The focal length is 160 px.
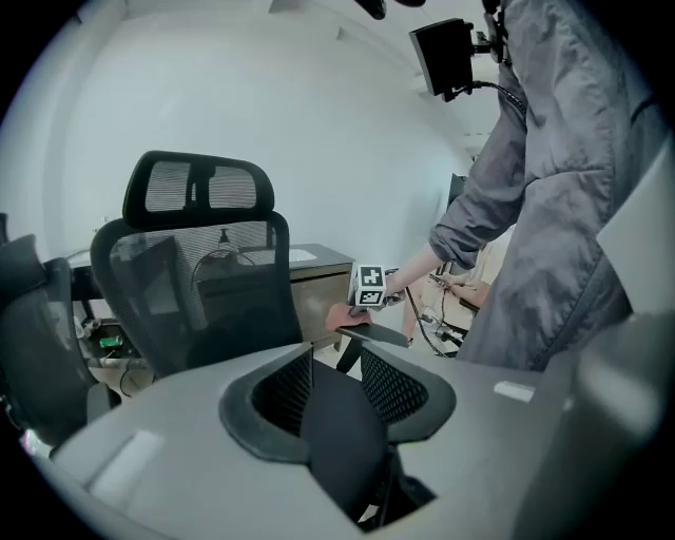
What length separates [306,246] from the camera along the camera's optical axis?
1.175 meters

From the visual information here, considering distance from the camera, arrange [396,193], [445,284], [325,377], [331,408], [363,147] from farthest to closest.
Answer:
1. [396,193]
2. [363,147]
3. [445,284]
4. [325,377]
5. [331,408]

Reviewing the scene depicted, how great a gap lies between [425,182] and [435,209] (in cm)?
48.8

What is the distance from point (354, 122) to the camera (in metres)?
1.169

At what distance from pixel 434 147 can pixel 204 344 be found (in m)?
3.052

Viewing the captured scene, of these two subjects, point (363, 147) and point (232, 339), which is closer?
point (232, 339)

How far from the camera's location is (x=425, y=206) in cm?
201.5

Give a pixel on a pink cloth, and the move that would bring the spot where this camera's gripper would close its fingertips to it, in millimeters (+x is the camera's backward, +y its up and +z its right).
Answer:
[340, 313], offset (-390, -98, -1)

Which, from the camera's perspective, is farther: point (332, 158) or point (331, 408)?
point (332, 158)

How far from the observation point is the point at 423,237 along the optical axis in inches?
85.42

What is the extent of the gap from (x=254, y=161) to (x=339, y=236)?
0.908 m

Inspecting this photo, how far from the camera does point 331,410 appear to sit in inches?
16.18

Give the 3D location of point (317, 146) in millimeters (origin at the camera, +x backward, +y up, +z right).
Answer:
(-1093, 970, -159)

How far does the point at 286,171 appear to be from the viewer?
41.16 inches

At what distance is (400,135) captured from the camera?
1460 mm

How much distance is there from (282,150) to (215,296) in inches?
44.59

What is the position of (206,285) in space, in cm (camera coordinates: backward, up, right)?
(-32.2, -4.5, -32.0)

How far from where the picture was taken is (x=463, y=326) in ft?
2.843
